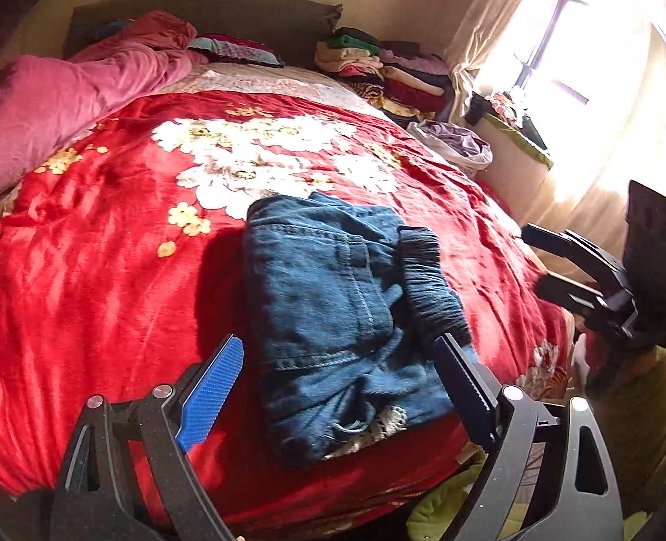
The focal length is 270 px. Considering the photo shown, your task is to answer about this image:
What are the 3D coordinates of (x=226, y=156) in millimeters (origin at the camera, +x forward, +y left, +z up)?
(298, 136, 144)

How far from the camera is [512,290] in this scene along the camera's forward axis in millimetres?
307

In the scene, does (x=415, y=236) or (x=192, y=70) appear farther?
(x=192, y=70)

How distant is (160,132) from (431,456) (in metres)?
0.474

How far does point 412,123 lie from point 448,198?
1.428 m

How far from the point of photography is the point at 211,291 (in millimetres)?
179

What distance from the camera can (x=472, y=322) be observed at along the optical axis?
24.4 cm

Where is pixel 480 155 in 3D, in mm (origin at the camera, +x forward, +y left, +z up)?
(1320, -886, 691)

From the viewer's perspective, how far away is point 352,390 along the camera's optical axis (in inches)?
5.22

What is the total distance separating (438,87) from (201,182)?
6.483 feet

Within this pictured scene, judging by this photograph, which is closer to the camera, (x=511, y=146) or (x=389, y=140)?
(x=389, y=140)

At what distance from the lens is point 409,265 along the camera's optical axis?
7.50 inches

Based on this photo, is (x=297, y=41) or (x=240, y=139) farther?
(x=297, y=41)

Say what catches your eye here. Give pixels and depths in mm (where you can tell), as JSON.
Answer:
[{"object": "red bedspread", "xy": [99, 296]}, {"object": "folded pants", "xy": [337, 304], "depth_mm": 159}]

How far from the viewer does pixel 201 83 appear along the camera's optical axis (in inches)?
25.13

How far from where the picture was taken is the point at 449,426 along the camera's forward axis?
0.583 feet

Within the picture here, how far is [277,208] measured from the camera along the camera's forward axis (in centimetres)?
19.7

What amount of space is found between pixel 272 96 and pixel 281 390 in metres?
0.713
